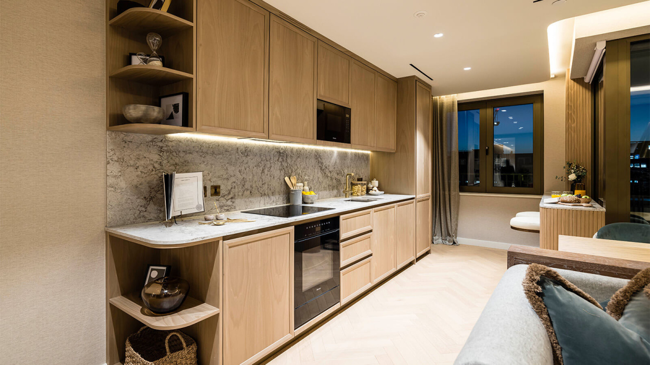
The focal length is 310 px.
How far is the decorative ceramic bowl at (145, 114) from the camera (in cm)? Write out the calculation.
Endpoints: (123, 113), (164, 114)
Physical span ~ 22.9 cm
Apparent span = sqrt((164 - 123)**2 + (114 - 113)**2) = 41 px
Distance from the camera = focal length * physical span / apparent span = 310 * 22.9 / 41 = 173.1 cm
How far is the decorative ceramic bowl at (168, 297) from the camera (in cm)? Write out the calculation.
Endpoints: (141, 294), (187, 294)
Physical span ~ 24.7 cm
Apparent span = 187 - 141 = 46 px
Distance from the camera = focal length * physical span / apparent span = 310 * 24.7 / 46 = 166.5 cm
